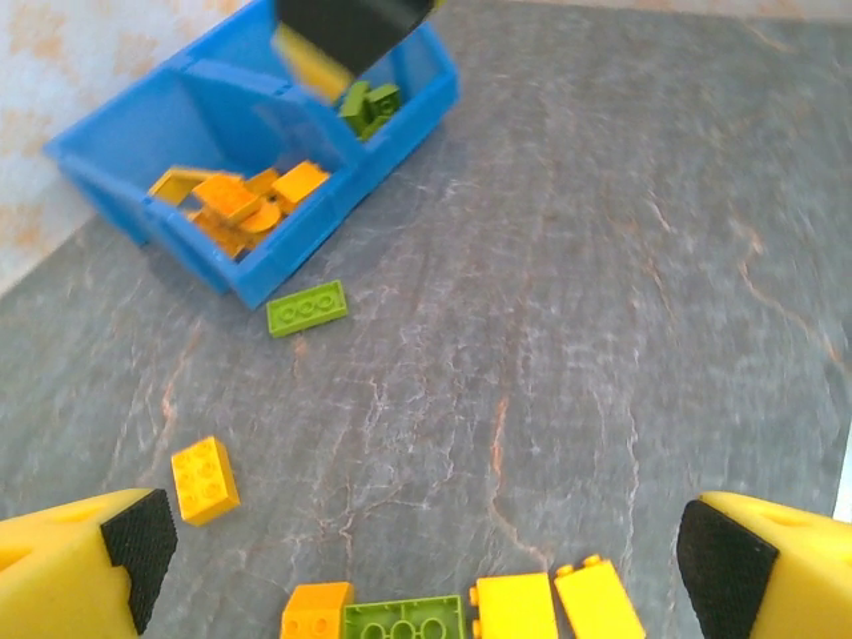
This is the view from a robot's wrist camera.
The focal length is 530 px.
What's the approach distance from the fingertips to the lime green brick near x=306, y=309? Answer in cm. Just the number. 32.1
Side offset from my fingertips to the lime green brick near x=306, y=309? Answer in cm. Just the number. Use signs: + is left. 9.9
